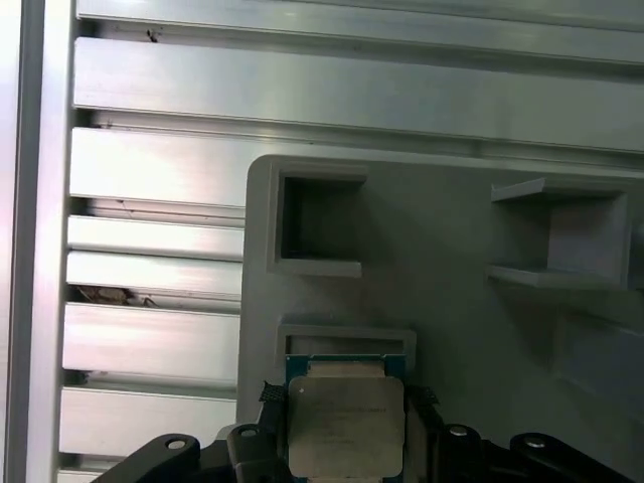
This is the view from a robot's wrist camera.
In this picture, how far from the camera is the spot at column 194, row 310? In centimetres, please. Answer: 18 cm
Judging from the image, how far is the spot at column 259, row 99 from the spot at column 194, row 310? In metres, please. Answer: 0.10 m
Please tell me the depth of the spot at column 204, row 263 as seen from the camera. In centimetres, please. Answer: 18 cm
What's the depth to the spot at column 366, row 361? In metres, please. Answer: 0.15 m
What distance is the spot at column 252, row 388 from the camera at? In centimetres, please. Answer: 18 cm
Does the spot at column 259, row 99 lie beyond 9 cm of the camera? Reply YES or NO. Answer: YES
